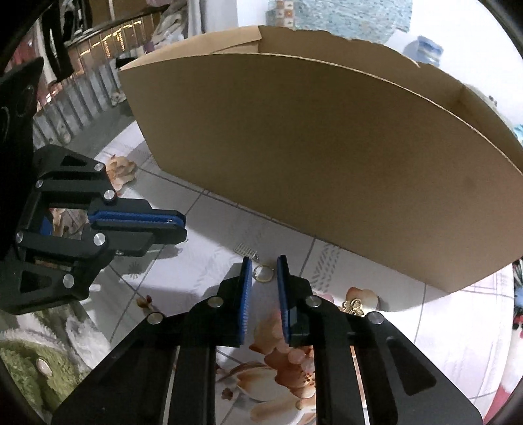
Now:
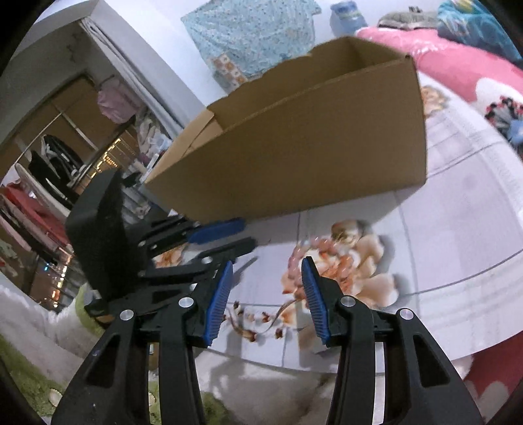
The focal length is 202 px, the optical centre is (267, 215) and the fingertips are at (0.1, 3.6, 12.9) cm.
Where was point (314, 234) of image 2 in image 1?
[326, 283]
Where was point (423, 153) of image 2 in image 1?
[485, 274]
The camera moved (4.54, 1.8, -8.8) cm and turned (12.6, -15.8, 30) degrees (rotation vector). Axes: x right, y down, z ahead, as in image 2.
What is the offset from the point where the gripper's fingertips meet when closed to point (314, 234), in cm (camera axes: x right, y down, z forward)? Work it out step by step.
Same point in image 1: (326, 283)
Lens distortion: small
With the camera's turn undone = (326, 283) rotated by (-12.6, 15.8, -30) degrees = (449, 284)
Shift in x = 449 - 314 = 135 px
Pixels from centre = 449 - 267 = 182 px
Depth = (focal length × move right - pixels from centre × move ahead) / shift = (202 × 4.54 - 182 × (-8.8)) / 135 = (917.08 - (-1601.6)) / 135 = 2518.68 / 135 = 18.7 cm
Right of the camera = (x - centre x) × depth / focal length = (314 - 267) × 18.7 / 202 = 4.4 cm
Down from the camera = (y - centre y) × depth / focal length = (234 - 215) × 18.7 / 202 = 1.8 cm
Offset = (right, down, depth) - fingertips = (4.4, 1.8, 18.7) - (0.1, 3.6, 12.9) = (4.3, -1.8, 5.8) cm
Would the fingertips close on that exact spot? no
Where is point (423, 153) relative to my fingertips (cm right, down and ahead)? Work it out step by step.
Same point in image 1: (485, 274)
Lens distortion: too large to triangulate
Estimated depth ≈ 11.4 cm
Right of the camera ≈ 11.9 cm
Down from the camera ≈ -4.7 cm
Offset = (right, down, depth) - fingertips = (11.9, -4.7, 11.4) - (0.1, 3.6, 12.9) = (11.8, -8.3, -1.5) cm
Would the fingertips close on that exact spot? no
